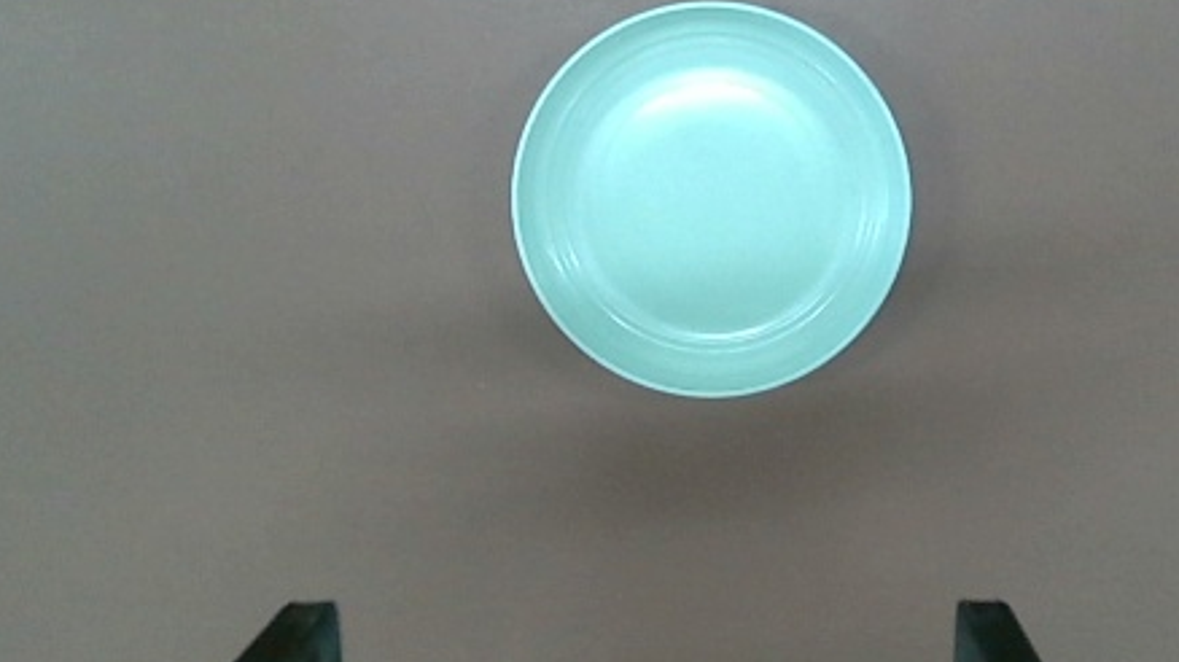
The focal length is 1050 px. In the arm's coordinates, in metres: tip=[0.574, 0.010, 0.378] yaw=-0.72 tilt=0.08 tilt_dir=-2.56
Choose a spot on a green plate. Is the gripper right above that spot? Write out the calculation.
Green plate: pixel (711, 200)
Where the gripper would land: (712, 229)
Error right in the image ≈ 0.000 m
Error up in the image ≈ 0.015 m
Image right, in the arm's axes = (cos(yaw), sin(yaw)) = (cos(-0.72), sin(-0.72)) = (0.752, -0.659)
Image up, in the arm's axes = (-sin(yaw), cos(yaw)) = (0.659, 0.752)
Move = error right * image right + error up * image up = 0.000 * (0.752, -0.659) + 0.015 * (0.659, 0.752) = (0.010, 0.011) m
Goal = tip + move = (0.574, 0.010) + (0.010, 0.011) = (0.584, 0.021) m
Distance to move = sqrt(0.010^2 + 0.011^2) = 0.015 m
Lined up (within 0.02 m)? 0.015 < 0.02, so yes
